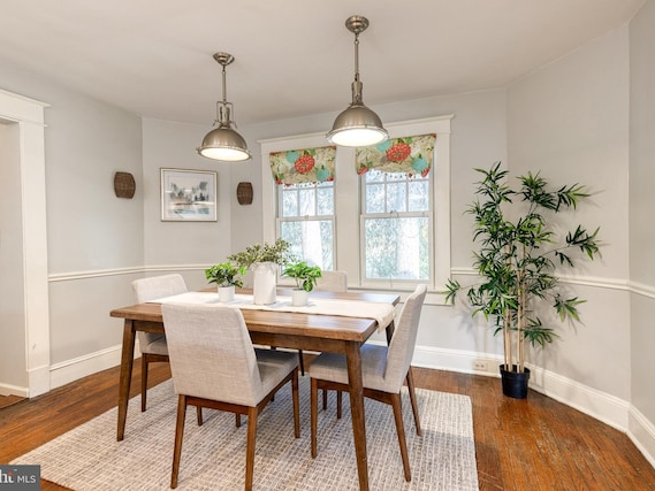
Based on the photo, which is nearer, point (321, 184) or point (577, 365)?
point (577, 365)

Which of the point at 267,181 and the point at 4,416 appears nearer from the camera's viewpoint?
the point at 4,416

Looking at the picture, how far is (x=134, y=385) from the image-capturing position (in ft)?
9.25

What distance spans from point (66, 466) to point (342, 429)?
150cm

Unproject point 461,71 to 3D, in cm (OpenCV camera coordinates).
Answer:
(104, -135, 268)

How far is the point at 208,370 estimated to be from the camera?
1.60 m

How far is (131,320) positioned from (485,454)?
2.12 metres

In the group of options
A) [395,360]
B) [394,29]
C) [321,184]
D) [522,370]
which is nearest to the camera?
[395,360]

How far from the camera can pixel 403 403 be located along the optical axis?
97.5 inches

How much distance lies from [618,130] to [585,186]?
0.37 meters

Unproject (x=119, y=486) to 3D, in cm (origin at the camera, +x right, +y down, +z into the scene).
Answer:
(-100, 116, 166)

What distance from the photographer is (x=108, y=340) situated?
330 cm

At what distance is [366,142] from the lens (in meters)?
2.11

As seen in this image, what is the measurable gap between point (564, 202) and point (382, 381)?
182 centimetres

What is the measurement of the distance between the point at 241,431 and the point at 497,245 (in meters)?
2.37

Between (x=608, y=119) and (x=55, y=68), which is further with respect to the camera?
(x=55, y=68)

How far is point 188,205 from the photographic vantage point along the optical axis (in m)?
3.79

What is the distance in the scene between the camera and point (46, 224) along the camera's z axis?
2769 mm

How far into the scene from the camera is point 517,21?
206cm

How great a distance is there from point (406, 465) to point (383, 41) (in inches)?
97.2

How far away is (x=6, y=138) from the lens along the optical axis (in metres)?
2.63

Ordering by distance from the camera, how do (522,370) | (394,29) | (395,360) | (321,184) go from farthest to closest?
(321,184) > (522,370) > (394,29) > (395,360)

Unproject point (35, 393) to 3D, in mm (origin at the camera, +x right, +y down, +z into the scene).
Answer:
(-2243, 1140, 2668)
